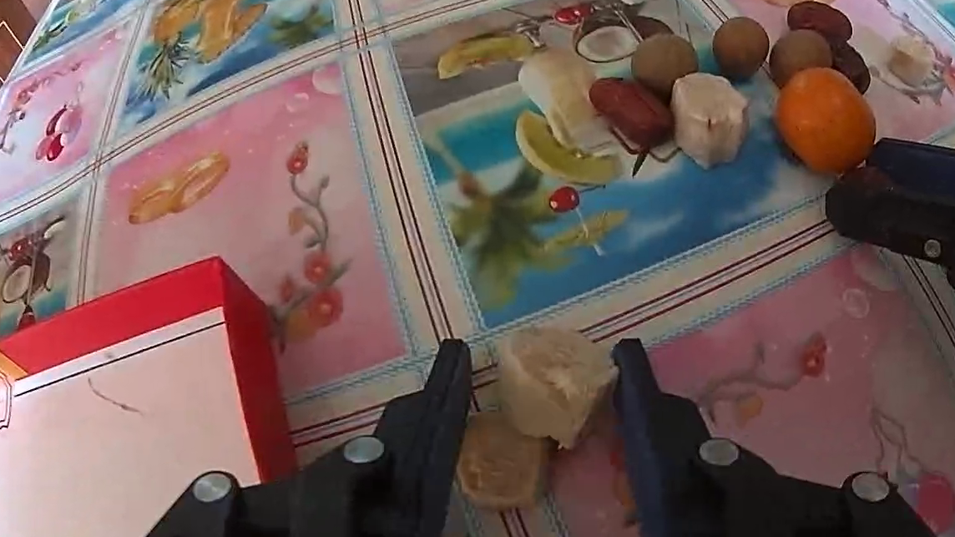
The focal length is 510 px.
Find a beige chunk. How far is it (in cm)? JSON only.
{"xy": [554, 372], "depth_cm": 10.4}
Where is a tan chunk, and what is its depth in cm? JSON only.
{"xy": [499, 470], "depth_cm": 10.6}
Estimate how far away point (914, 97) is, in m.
0.17
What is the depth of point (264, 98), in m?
0.18
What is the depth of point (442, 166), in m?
0.16
